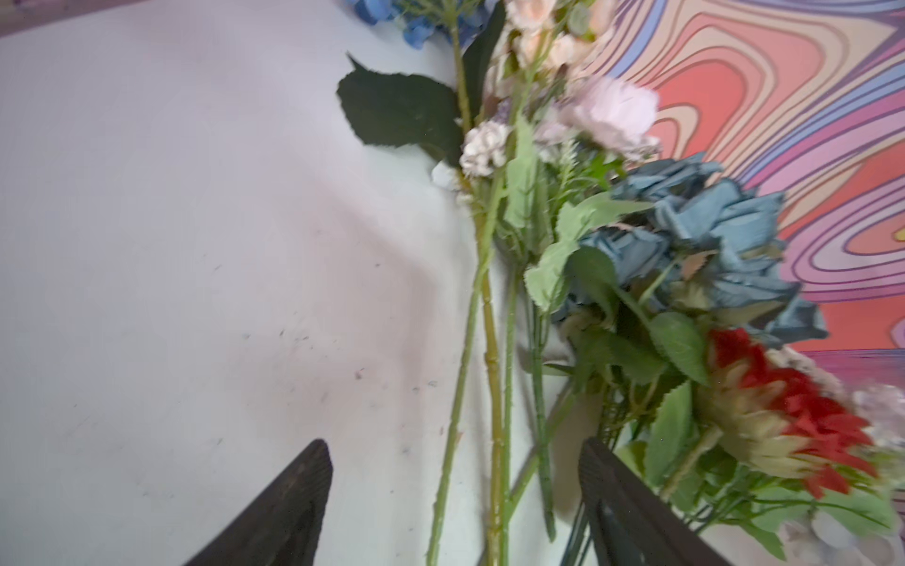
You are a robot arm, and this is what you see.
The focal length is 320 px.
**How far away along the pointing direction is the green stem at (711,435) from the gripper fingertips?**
2.5 inches

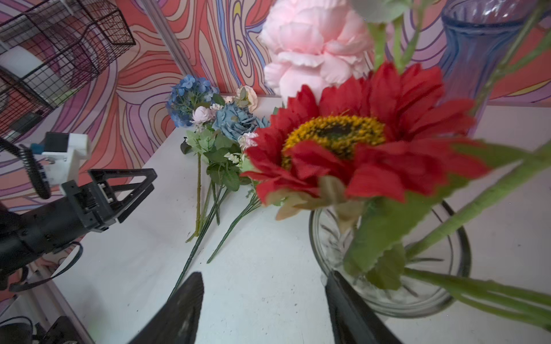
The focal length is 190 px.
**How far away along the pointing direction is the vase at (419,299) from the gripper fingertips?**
0.3 inches

